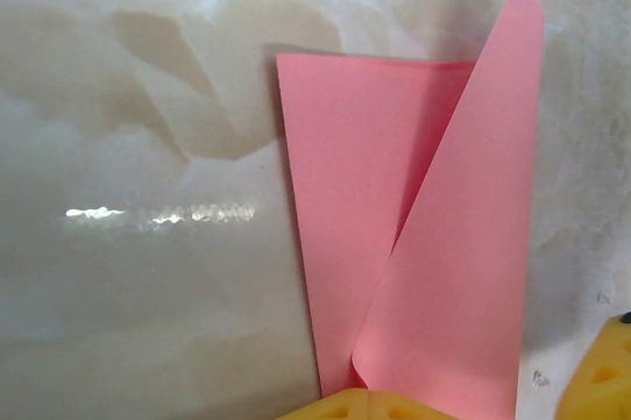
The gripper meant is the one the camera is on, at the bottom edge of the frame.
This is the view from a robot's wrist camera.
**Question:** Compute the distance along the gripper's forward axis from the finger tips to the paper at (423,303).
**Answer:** 19 millimetres

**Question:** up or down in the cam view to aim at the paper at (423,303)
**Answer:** up

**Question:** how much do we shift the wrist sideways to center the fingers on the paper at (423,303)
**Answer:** 12 millimetres right

